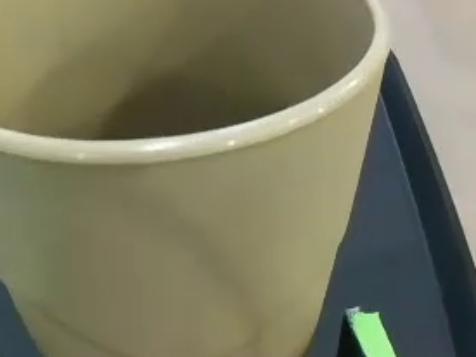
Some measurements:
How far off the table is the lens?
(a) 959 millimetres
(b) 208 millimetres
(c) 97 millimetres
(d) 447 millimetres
b
